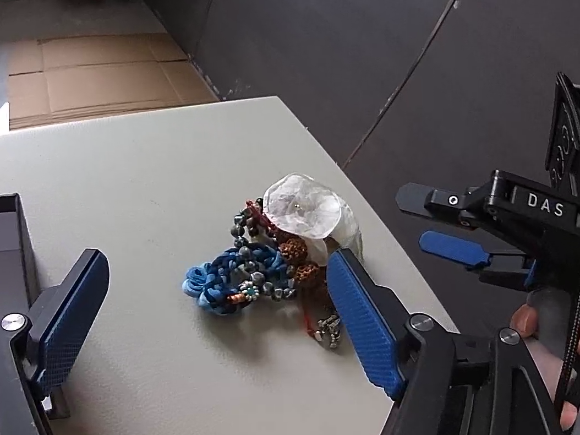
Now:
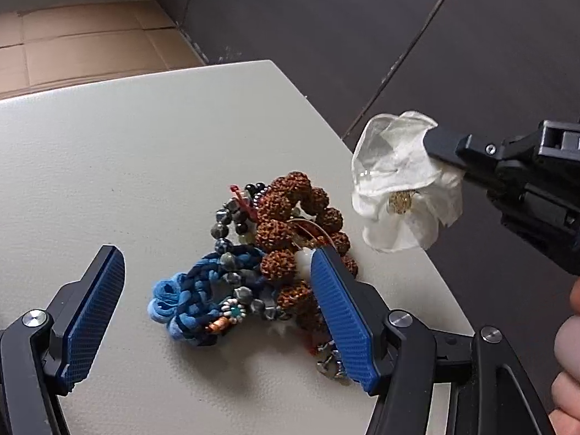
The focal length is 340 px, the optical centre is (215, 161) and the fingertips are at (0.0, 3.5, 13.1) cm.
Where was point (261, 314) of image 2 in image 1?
[271, 294]
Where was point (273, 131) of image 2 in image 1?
[279, 158]
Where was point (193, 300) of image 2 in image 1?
[217, 281]
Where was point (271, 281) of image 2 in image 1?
[287, 261]
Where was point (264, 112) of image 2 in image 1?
[271, 142]
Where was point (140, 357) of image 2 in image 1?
[174, 325]
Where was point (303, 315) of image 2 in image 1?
[308, 289]
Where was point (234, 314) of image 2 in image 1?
[250, 293]
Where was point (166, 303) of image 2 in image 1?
[196, 282]
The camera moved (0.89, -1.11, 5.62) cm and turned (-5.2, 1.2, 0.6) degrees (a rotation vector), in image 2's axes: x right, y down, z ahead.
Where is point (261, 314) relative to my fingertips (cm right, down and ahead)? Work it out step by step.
Match in image 1: (271, 294)
Lens distortion: significant, but it mostly cancels in the depth
Without the rotation = (271, 294) rotated by (5.2, -1.2, -0.6) degrees = (263, 259)
Shift in y = 259 − 314 = -55 px
Pixels from centre = 259 − 161 = 98 px
Depth = (focal length × move down − pixels from centre × move ahead) ÷ shift = (340 × (-1.11) − 98 × 5.62) ÷ (-55) = (-377.4 − 550.76) ÷ (-55) = -928.16 ÷ (-55) = 16.9 cm
Right of the camera ≈ 2.5 cm
Down from the camera ≈ 8.2 cm
From the fingertips = (right, down, depth) − fingertips = (2.5, 8.2, 16.9) − (0.0, 3.5, 13.1) = (2.5, 4.7, 3.8) cm
Between the fingers? no
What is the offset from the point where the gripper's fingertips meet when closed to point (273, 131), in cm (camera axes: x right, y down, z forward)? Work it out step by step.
Match in image 1: (279, 158)
Lens distortion: small
Without the rotation = (279, 158) rotated by (5.2, -1.2, -0.6) degrees = (272, 126)
Shift in y = 126 − 131 = -5 px, too small to triangulate
Depth ≈ 27.4 cm
Right of the camera = (x − centre x) × depth ÷ focal length = (273 − 215) × 27.4 ÷ 340 = 4.7 cm
Down from the camera = (y − centre y) × depth ÷ focal length = (131 − 161) × 27.4 ÷ 340 = -2.4 cm
From the fingertips = (right, down, depth) − fingertips = (4.7, -2.4, 27.4) − (0.0, 3.5, 13.1) = (4.7, -5.9, 14.3) cm
Between the fingers? no
